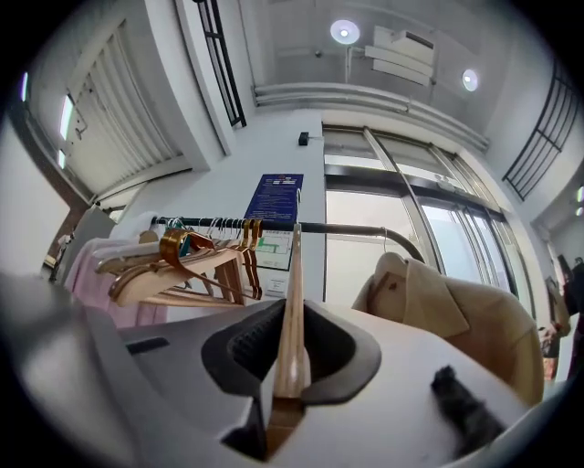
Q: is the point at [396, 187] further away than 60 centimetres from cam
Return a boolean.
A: True
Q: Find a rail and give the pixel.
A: [365, 228]
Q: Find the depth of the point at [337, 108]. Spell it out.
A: Two hundred twenty-three centimetres
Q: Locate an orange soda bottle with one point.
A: Orange soda bottle not visible
